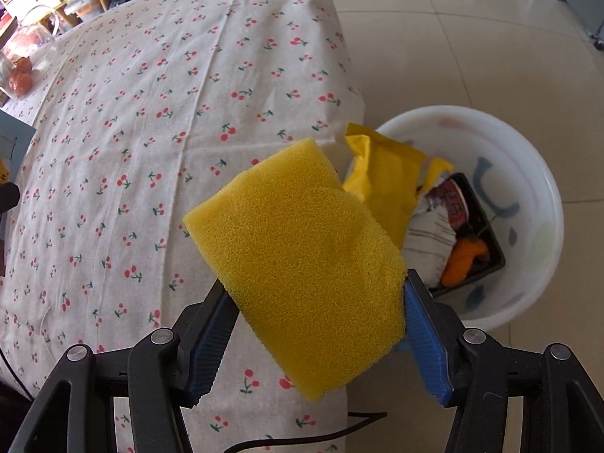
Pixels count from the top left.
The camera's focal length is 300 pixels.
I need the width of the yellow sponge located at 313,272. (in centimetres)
5.8 centimetres
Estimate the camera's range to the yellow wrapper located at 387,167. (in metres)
0.204 metres
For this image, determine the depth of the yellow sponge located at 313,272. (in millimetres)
100 millimetres
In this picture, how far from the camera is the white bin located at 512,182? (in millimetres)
251 millimetres
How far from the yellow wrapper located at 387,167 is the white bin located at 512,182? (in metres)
0.150 metres
